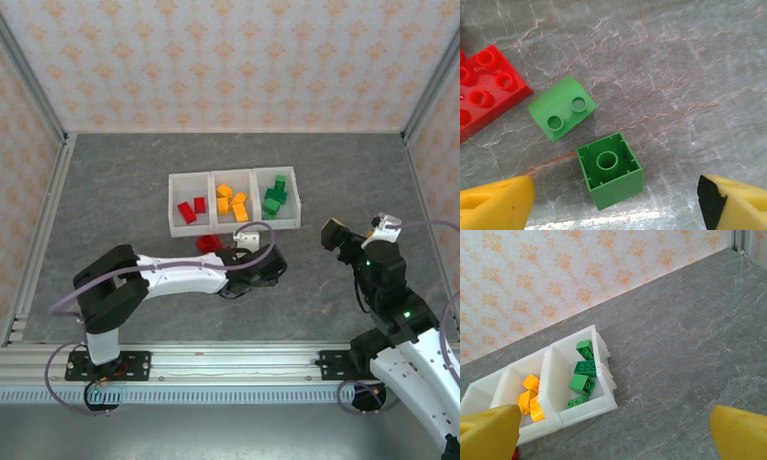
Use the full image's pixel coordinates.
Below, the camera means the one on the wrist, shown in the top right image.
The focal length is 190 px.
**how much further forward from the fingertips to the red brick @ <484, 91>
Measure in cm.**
2.7

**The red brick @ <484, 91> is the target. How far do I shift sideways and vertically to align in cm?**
left 7.0, up 3.9

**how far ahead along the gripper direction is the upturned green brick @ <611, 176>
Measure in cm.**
1.5

